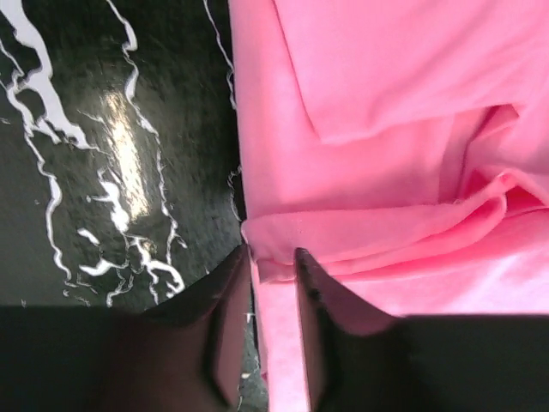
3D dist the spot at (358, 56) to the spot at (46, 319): 140 millimeters.
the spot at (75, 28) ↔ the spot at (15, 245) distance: 111 millimeters.
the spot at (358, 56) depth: 137 millimeters.
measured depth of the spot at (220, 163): 167 millimeters.
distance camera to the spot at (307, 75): 139 millimeters.
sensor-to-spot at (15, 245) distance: 168 millimeters.
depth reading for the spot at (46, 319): 33 millimeters.
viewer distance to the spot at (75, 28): 131 millimeters.
